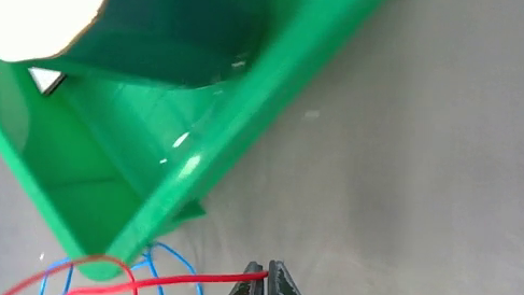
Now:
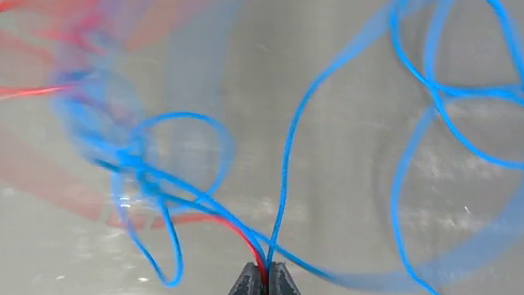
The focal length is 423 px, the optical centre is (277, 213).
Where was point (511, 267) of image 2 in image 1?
out of view
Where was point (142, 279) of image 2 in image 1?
out of view
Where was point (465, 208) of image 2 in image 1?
out of view
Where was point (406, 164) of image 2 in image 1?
out of view
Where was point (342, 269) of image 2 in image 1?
out of view
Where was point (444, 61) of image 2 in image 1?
out of view
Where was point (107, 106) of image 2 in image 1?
out of view
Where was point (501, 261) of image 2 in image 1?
out of view
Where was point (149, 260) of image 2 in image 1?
out of view
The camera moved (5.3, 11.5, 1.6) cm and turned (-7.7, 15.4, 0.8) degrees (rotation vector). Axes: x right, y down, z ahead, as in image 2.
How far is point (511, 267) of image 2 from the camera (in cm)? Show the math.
Same point in image 1: out of view, so can't triangulate
Depth by eye ≈ 20.9 cm
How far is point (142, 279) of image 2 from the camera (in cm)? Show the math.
Same point in image 1: out of view, so can't triangulate
Depth by eye ≈ 24.7 cm
